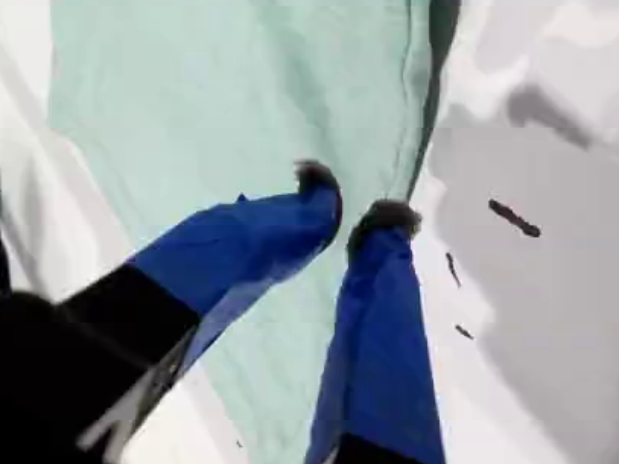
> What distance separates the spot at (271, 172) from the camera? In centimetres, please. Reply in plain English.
The camera sees the spot at (271, 172) at a depth of 26.5 centimetres.
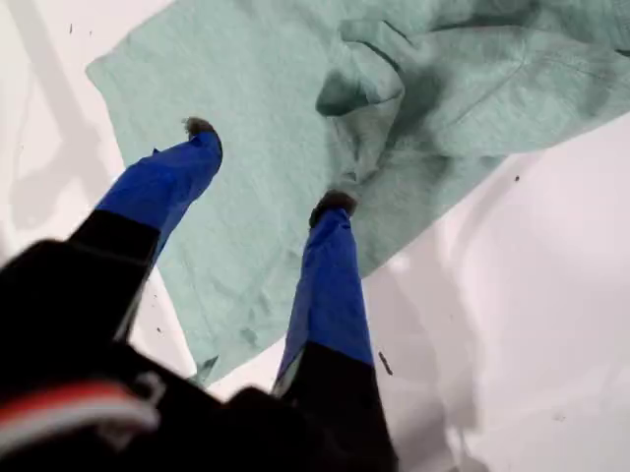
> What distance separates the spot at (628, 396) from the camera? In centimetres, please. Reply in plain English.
The camera sees the spot at (628, 396) at a depth of 24.4 centimetres.
